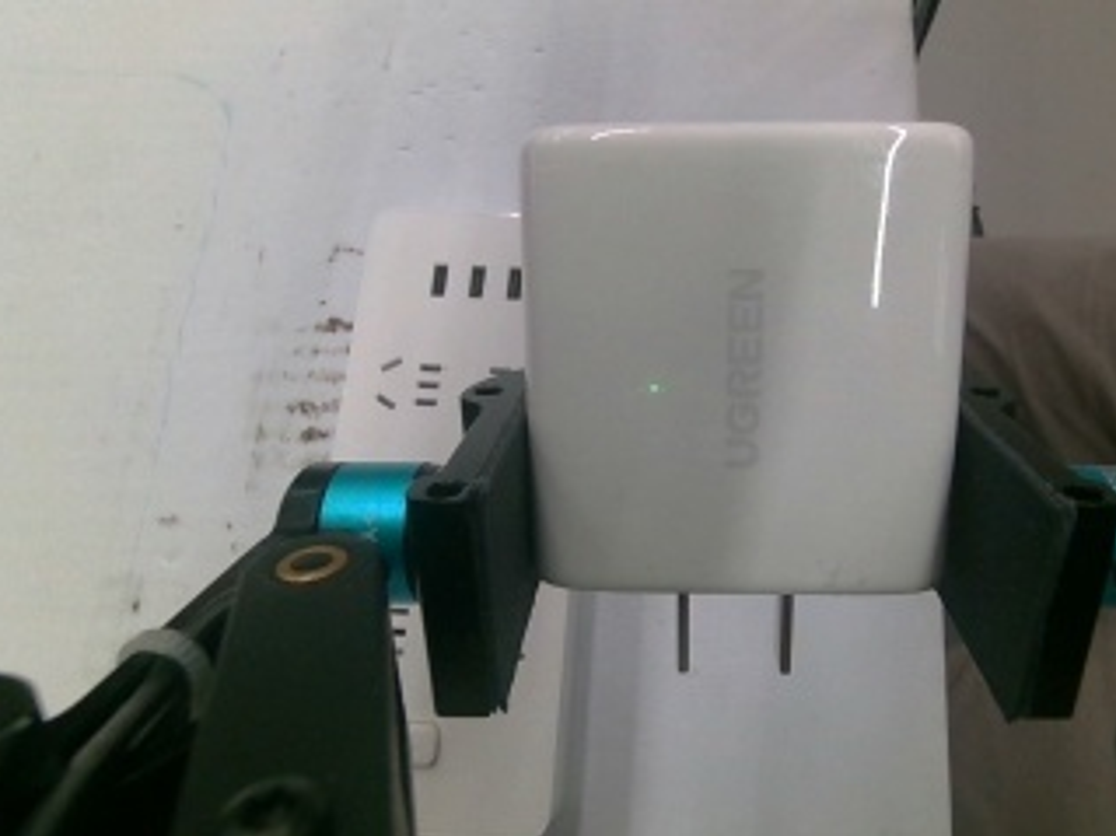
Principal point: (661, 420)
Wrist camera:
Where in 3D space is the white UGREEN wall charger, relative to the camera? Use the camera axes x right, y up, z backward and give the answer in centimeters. [0.9, 1.9, -8.4]
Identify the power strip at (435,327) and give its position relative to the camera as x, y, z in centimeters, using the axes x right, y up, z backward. [-8.1, 3.3, -27.3]
